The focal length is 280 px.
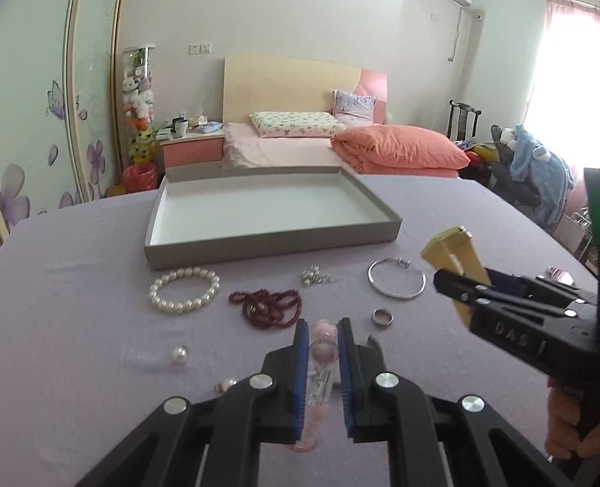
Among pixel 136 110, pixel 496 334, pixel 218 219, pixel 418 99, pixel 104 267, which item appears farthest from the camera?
pixel 418 99

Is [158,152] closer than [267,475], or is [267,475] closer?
[267,475]

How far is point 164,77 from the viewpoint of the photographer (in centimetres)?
170.3

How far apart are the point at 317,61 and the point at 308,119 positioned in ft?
1.99

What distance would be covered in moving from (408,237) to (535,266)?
266mm

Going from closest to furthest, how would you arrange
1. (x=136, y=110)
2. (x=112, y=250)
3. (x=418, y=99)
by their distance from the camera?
(x=112, y=250) < (x=136, y=110) < (x=418, y=99)

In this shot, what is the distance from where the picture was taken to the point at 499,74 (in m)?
2.01

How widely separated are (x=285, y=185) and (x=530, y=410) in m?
0.49

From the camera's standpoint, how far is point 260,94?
200.5cm

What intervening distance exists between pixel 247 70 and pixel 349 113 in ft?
3.03

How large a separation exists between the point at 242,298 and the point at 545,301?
0.874 feet

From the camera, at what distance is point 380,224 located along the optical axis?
1.161 ft

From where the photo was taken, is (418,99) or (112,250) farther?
(418,99)

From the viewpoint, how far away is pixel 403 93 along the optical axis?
245.2cm

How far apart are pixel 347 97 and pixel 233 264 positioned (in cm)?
226.2

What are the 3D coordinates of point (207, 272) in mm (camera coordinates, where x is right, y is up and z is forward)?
(-102, -30, 296)

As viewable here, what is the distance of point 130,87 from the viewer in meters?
1.48

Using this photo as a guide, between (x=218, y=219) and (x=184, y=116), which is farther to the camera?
(x=184, y=116)

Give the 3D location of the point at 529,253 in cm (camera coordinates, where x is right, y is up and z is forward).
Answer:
(43.7, -1.2, 40.6)

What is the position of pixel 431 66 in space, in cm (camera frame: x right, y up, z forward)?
(135.3, 194.4, 233.5)

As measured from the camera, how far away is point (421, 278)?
1.060 ft

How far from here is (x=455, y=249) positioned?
0.20 m

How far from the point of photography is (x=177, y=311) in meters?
0.25
